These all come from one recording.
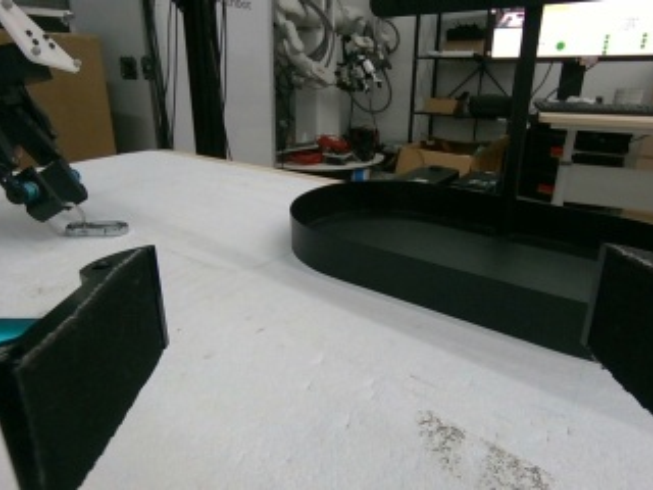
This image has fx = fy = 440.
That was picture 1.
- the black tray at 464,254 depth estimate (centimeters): 33.4
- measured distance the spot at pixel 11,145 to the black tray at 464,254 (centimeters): 36.7
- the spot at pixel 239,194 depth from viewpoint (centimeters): 48.8
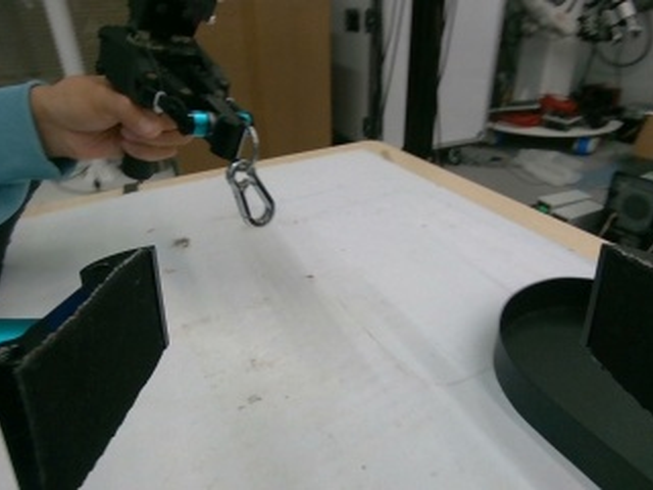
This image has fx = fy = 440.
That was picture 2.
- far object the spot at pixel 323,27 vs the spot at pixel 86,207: spot at pixel 323,27
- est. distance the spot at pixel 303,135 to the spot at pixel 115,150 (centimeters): 197.4
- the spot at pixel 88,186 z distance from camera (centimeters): 215.7
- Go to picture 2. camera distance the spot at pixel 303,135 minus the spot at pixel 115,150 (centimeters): 191.4
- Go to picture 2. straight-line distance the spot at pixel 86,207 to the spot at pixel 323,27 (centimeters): 178.4
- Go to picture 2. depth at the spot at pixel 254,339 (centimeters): 34.0
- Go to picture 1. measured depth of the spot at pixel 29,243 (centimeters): 35.3
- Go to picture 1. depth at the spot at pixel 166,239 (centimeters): 36.1
